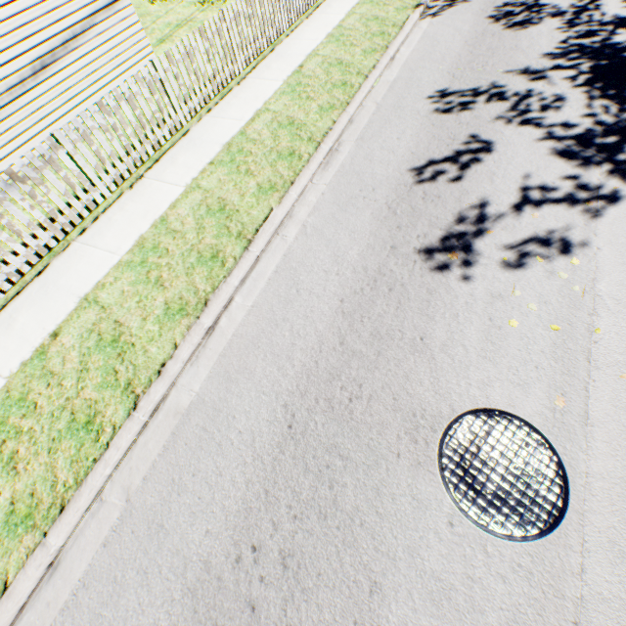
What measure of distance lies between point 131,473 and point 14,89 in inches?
327

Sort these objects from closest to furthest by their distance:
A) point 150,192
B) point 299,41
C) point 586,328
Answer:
point 586,328, point 150,192, point 299,41

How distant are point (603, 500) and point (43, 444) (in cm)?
579

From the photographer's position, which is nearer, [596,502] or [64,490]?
[596,502]

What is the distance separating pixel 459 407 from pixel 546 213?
3312mm

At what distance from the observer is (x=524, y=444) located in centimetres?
311

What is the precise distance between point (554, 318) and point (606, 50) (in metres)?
7.18

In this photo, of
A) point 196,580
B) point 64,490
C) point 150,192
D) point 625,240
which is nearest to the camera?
point 196,580

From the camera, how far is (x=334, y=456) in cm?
328

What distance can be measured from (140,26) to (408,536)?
12432 millimetres

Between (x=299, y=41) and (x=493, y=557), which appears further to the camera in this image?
(x=299, y=41)

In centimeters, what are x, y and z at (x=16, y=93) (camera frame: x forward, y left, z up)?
(659, 625, 462)

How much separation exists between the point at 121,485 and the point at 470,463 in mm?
3669

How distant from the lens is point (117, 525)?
3.20 meters

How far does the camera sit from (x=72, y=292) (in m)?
4.81

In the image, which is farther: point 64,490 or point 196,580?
point 64,490

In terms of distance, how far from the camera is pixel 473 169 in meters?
5.26

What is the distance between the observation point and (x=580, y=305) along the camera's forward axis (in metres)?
3.79

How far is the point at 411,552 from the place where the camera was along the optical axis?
279 centimetres

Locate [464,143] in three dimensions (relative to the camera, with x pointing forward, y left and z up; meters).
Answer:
(5.65, -2.73, 3.06)

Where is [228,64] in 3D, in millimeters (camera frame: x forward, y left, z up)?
(7699, 2081, 6123)

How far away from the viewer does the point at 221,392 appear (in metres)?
3.80

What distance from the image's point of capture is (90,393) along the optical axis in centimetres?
388
